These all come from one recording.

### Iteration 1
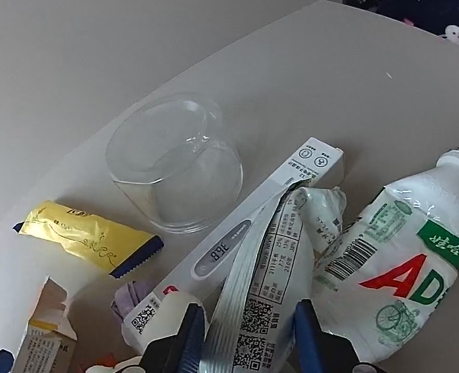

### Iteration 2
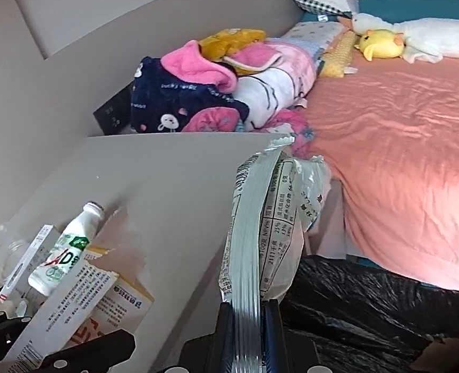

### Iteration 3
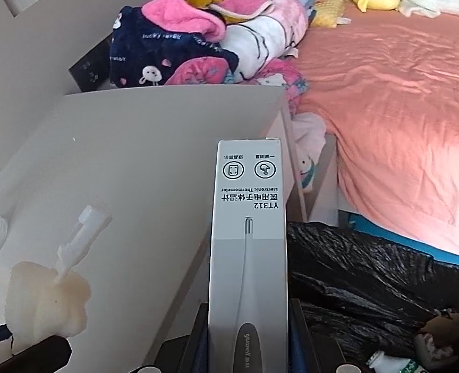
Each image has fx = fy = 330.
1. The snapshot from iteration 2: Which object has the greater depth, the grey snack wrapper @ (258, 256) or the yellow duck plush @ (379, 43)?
It would be the yellow duck plush.
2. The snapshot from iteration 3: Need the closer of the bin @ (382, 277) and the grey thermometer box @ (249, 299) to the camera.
That would be the grey thermometer box.
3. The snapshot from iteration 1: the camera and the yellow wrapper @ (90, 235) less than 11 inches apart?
Yes
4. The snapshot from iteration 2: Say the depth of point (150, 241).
15.1 inches from the camera.
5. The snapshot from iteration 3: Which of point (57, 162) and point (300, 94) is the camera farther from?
Point (300, 94), it's more distant.
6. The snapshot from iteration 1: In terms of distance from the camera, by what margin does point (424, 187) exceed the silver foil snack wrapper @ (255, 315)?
1.8 inches, approximately.
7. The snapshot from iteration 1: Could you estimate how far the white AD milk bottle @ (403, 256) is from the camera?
It's 5.5 inches away.
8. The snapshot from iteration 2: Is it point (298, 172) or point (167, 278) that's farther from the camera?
Point (167, 278) is farther.
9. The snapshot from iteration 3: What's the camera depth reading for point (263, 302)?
Somewhere near 4.0 inches.
